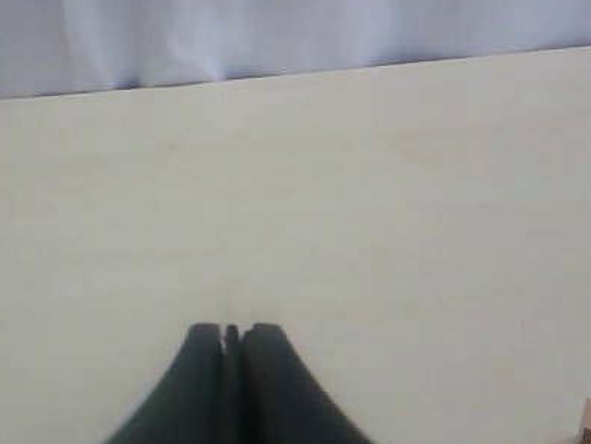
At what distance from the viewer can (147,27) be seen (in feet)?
2.128

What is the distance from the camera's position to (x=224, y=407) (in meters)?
0.090

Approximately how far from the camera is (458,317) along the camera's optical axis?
15.57 inches

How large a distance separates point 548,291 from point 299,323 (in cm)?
13.5

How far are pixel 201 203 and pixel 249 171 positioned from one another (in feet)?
0.167

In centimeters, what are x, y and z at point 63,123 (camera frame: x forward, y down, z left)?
(62.0, -8.4, 19.8)

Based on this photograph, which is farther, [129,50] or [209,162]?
[129,50]

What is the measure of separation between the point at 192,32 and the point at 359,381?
402 mm

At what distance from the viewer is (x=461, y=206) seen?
483 mm

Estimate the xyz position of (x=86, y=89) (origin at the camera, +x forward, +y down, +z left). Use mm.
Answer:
(669, -122, 193)

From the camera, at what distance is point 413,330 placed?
1.275 feet

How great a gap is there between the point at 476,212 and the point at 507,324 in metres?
0.106

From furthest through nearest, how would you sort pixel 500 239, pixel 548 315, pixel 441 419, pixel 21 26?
pixel 21 26, pixel 500 239, pixel 548 315, pixel 441 419

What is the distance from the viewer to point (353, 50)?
0.679 metres

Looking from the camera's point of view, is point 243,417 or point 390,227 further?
point 390,227

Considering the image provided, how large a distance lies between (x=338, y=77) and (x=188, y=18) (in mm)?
144

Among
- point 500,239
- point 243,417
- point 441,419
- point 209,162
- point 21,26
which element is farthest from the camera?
point 21,26

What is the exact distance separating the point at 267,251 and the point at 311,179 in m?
0.089

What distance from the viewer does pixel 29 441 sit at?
34.0 centimetres

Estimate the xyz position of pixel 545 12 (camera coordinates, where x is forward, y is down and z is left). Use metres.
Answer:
(0.681, -0.188, -0.223)

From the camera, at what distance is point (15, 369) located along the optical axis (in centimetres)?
38.1

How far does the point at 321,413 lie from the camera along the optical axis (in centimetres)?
8.9

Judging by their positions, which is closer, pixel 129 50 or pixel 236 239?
pixel 236 239
